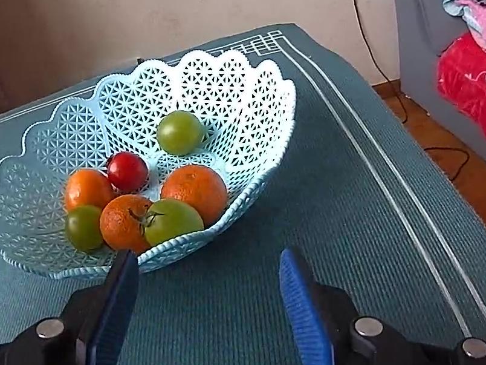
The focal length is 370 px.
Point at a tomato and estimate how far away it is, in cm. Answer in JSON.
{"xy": [127, 169], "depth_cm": 25.4}
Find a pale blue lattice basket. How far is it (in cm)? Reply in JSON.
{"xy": [244, 107], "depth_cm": 26.9}
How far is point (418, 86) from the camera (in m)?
1.43
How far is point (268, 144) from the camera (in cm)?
23.2
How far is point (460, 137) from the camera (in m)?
1.21
